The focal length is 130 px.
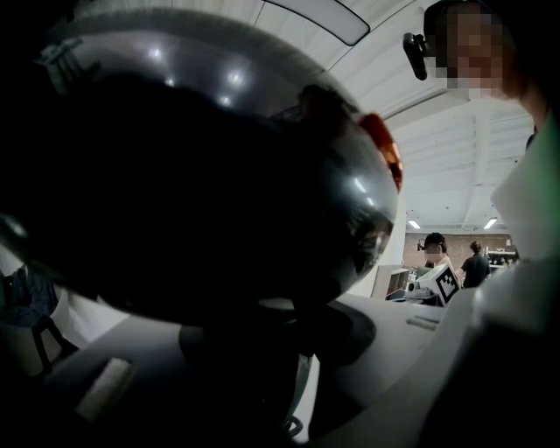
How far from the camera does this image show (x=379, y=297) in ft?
2.937
